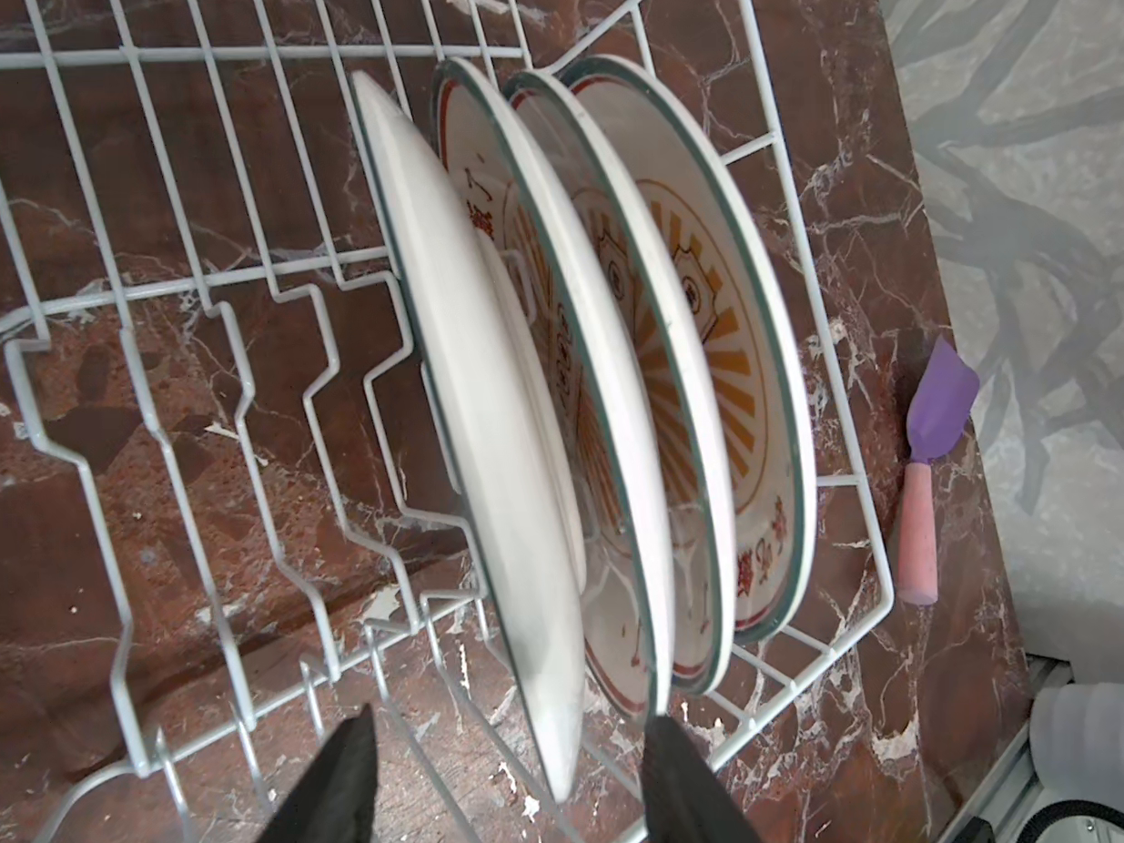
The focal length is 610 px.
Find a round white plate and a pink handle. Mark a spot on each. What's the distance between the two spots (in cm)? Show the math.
Round white plate: pixel (697, 205), depth: about 14.6 cm
Pink handle: pixel (916, 534), depth: about 46.0 cm
Offset in the image plane: about 29.4 cm
Depth offset = 46.0 - 14.6 = 31.4 cm
Distance = sqrt(offset in the image plane^2 + depth offset^2) = sqrt(29.4^2 + 31.4^2) = 43.0 cm
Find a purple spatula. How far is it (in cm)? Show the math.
Pixel: (940, 410)
Edge pixels: (904, 600), (953, 347)
Apparent size = sqrt((953 - 904)^2 + (600 - 347)^2) = 258 px
Actual size: about 20.2 cm
Distance = focal length * actual size / apparent size = 610 * 20.2 / 258 = 47.8 cm
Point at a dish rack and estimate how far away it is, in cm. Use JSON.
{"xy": [151, 758], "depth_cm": 22.5}
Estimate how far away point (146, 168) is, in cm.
24.1
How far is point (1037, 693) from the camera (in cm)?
59.4
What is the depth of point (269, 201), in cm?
26.3
